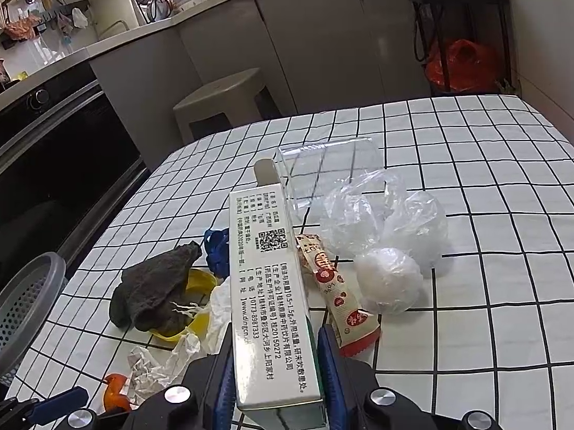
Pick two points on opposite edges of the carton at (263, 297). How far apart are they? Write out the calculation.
Physical span ≈ 2.6 cm
Edge pixels: (231, 302), (305, 291)
Apparent span = sqrt((305 - 231)^2 + (302 - 291)^2) = 75 px
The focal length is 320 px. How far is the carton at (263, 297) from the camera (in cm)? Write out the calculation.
Distance = focal length * physical span / apparent span = 320 * 2.6 / 75 = 11.1 cm
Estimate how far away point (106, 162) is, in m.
0.786
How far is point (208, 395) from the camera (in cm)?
8.2
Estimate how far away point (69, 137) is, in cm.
66.0
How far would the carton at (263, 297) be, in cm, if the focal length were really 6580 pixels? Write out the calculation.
Distance = focal length * physical span / apparent span = 6580 * 2.6 / 75 = 228.1 cm
